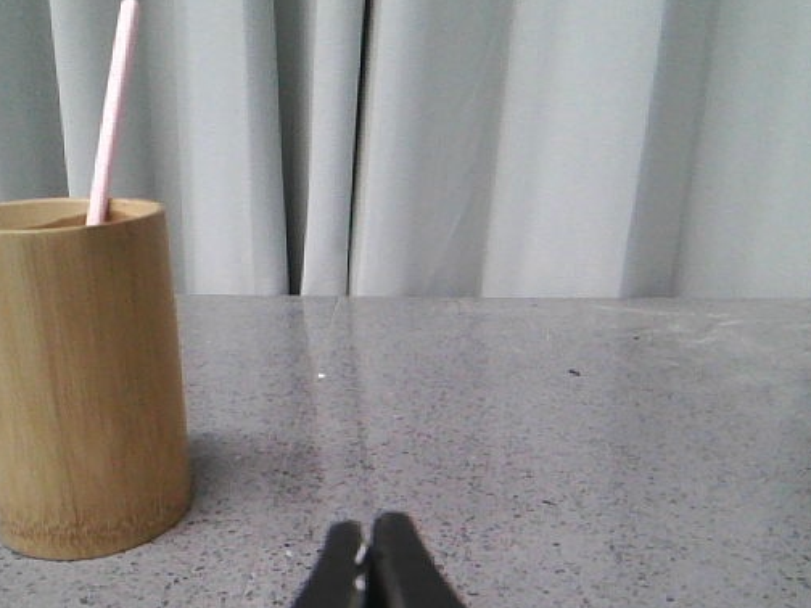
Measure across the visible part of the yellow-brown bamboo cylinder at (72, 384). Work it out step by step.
True span ≈ 14.9 cm
Edges: (49, 199), (94, 555)
Span in the image = √((94 - 49)² + (555 - 199)²) = 359 px
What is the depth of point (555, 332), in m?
0.59
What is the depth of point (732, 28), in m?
0.63
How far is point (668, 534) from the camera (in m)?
0.33
